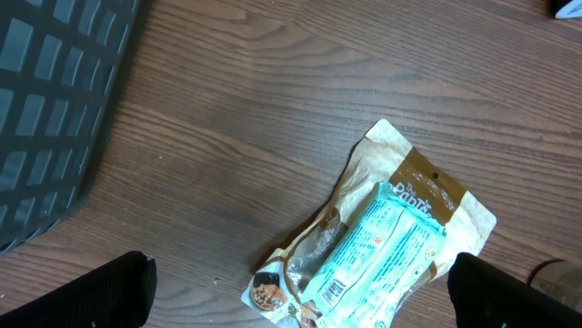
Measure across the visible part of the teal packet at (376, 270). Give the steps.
Physical size: about 6.9 cm
Opposite edges: (338, 244), (407, 291)
Size in the image = sqrt((407 - 338)^2 + (291 - 244)^2) = 83 px
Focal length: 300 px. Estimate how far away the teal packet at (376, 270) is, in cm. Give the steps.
Distance = focal length * physical size / size in the image = 300 * 6.9 / 83 = 24.9 cm
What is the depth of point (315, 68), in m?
0.295
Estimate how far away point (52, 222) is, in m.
0.241
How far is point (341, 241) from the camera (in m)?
0.261
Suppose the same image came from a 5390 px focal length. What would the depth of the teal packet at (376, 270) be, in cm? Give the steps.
Distance = focal length * physical size / size in the image = 5390 * 6.9 / 83 = 448.1 cm
